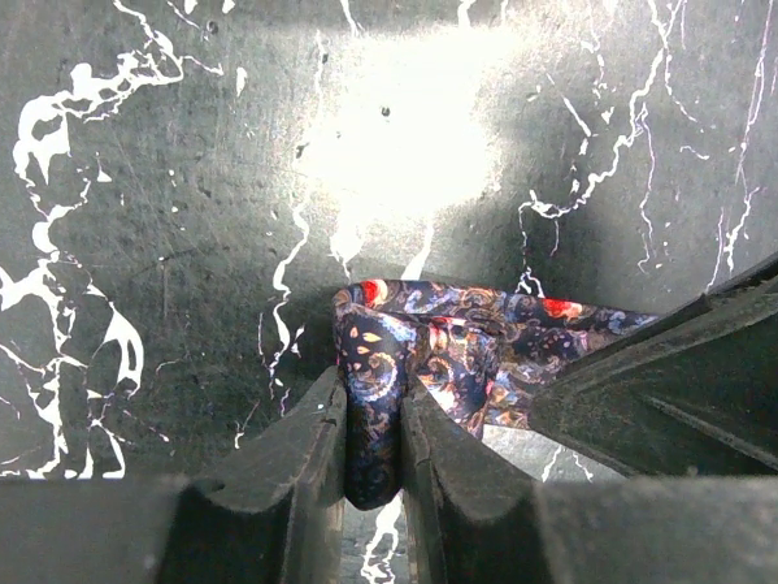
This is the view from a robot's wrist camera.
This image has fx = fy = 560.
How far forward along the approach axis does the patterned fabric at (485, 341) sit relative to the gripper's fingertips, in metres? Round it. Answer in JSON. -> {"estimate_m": 0.03}
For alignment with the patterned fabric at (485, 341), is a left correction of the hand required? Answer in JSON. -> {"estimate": false}
